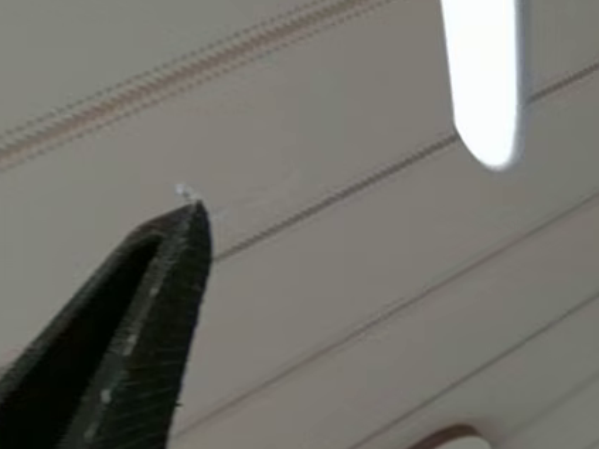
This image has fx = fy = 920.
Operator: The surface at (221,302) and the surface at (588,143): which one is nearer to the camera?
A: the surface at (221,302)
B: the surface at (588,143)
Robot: A
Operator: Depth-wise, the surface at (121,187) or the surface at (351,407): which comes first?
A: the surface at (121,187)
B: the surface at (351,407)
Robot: A
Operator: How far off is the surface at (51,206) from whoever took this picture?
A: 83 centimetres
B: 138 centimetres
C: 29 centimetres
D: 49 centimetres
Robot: D
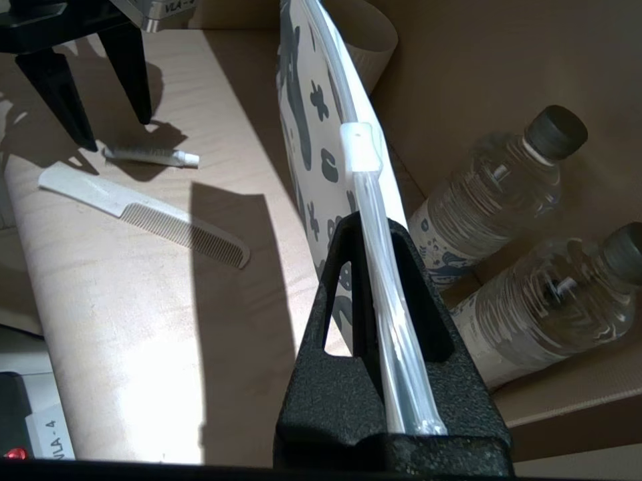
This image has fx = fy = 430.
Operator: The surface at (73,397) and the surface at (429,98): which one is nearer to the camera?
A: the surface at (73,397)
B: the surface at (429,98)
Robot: A
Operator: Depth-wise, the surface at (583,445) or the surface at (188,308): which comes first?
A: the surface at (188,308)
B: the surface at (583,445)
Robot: B
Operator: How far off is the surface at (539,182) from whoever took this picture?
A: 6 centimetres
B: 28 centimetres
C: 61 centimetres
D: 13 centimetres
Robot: B
